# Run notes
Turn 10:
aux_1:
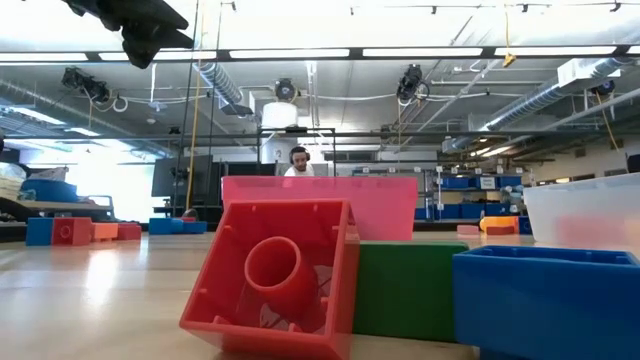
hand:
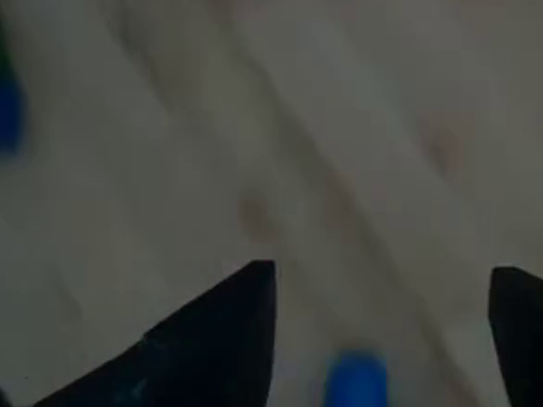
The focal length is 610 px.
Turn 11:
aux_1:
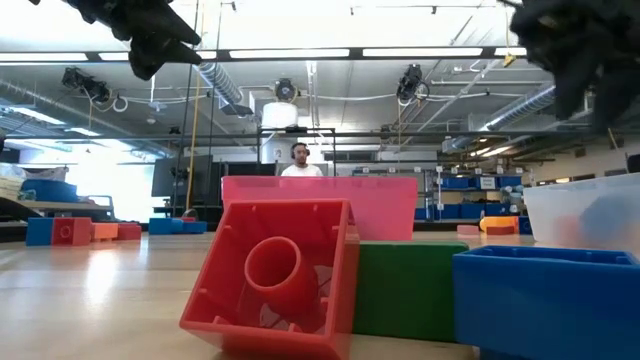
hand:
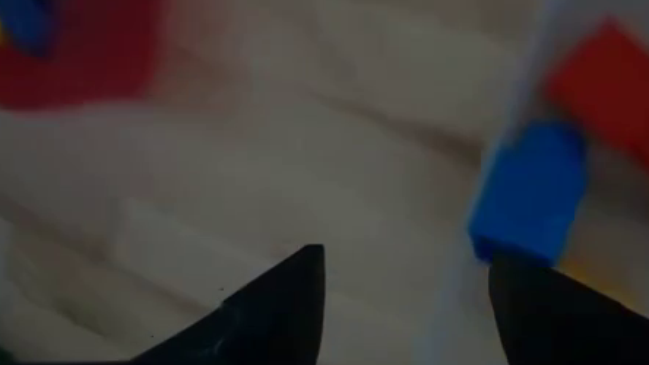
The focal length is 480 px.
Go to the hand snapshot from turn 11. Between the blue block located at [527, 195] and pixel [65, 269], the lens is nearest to the blue block located at [527, 195].
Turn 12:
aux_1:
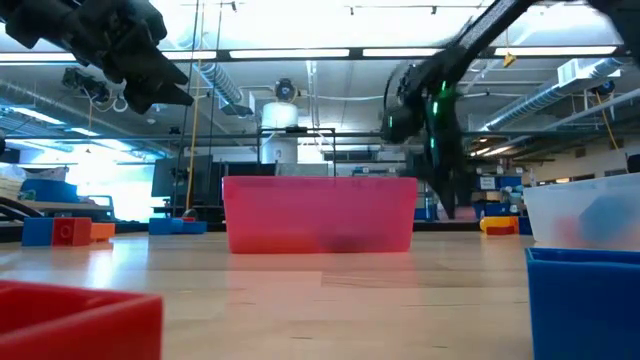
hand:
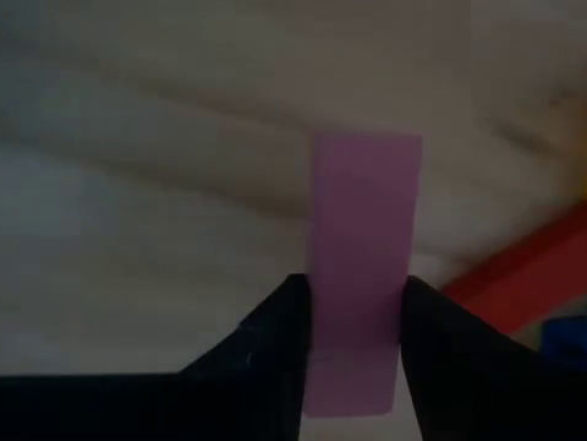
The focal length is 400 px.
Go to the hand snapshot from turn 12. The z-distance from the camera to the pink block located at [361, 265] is 9.4 centimeters.
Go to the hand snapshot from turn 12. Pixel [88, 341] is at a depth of 14.1 centimeters.
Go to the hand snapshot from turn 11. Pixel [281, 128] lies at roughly 24.7 centimeters from the camera.
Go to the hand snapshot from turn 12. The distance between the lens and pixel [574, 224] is 14.5 centimeters.
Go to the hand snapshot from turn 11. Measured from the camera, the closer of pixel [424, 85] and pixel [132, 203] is pixel [424, 85].
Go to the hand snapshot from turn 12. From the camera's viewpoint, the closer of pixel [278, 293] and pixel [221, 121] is pixel [278, 293].
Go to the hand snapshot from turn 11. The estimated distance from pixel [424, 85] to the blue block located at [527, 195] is 7.7 centimeters.
